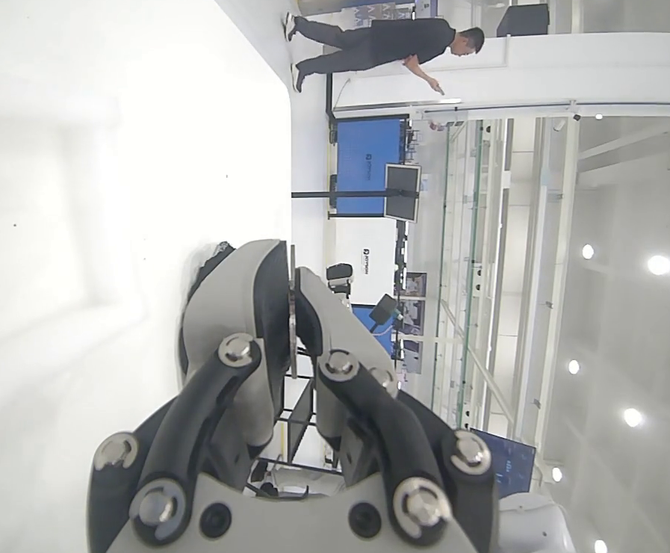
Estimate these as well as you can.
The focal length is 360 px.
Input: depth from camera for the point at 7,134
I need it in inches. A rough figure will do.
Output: 7 in
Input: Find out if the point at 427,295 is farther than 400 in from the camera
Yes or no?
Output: No
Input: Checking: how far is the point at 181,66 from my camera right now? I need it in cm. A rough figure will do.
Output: 36 cm
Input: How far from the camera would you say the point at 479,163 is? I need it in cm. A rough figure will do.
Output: 588 cm
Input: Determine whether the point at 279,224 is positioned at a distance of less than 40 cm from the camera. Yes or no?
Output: No
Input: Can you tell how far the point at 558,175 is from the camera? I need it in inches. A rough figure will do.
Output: 201 in
